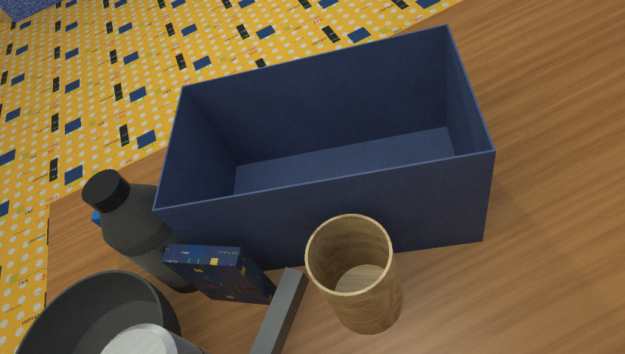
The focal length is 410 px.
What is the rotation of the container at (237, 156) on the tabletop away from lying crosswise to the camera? 2 deg
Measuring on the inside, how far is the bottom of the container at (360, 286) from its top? 8.3 cm
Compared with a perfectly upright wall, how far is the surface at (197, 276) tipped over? 0 deg
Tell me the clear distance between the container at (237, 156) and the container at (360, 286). 0.7 cm
